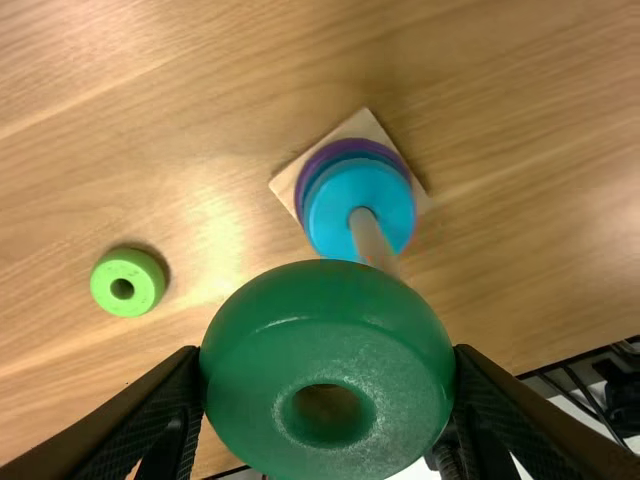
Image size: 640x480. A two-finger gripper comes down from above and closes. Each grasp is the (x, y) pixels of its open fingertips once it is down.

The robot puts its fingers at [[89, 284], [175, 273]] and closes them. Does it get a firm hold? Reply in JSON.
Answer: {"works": true}

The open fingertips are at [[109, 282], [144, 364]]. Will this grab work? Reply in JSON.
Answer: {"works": false, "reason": "finger_hits_object"}

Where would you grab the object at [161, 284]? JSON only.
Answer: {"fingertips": [[91, 246], [171, 309]]}

